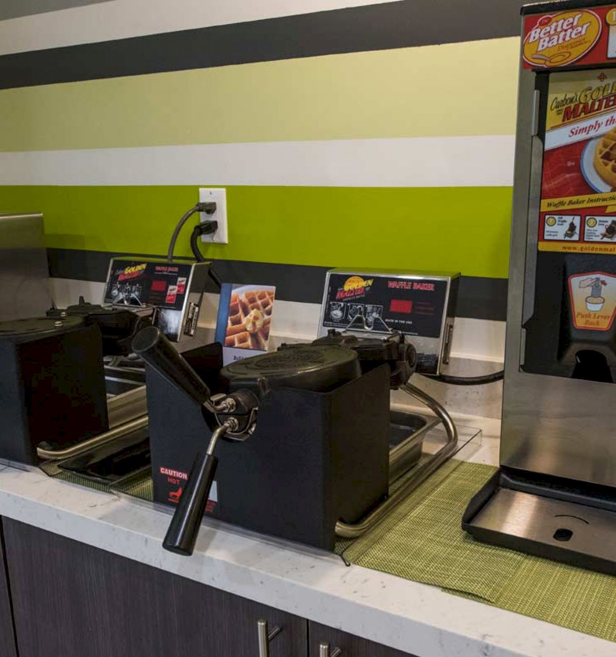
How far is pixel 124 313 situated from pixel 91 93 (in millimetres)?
643

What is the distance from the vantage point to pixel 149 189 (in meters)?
1.57

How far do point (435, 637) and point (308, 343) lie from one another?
613 mm

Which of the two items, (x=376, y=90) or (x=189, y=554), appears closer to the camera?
(x=189, y=554)

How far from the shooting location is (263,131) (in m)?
1.39

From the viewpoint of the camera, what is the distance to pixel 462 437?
115 centimetres

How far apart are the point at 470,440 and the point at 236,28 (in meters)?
0.90

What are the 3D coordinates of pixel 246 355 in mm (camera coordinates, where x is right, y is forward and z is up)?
(-111, 1268, -48)

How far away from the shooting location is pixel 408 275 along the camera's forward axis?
1172mm

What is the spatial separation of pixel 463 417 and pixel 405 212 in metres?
0.38

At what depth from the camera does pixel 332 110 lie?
1.30 m

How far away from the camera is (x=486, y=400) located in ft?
4.07

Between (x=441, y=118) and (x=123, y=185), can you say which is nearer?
(x=441, y=118)

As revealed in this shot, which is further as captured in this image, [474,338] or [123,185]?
[123,185]

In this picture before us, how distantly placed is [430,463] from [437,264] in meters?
0.40

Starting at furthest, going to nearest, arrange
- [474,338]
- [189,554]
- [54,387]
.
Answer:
[474,338] → [54,387] → [189,554]

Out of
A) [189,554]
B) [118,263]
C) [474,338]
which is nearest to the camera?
[189,554]

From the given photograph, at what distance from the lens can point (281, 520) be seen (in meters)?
0.80

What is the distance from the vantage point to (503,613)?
2.26 ft

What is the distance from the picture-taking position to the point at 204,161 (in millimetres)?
1479

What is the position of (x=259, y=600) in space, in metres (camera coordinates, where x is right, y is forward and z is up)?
(-0.05, 0.78, -0.30)

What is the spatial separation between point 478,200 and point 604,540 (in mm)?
612

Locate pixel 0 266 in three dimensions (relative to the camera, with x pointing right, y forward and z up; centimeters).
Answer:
(-72, 165, 15)
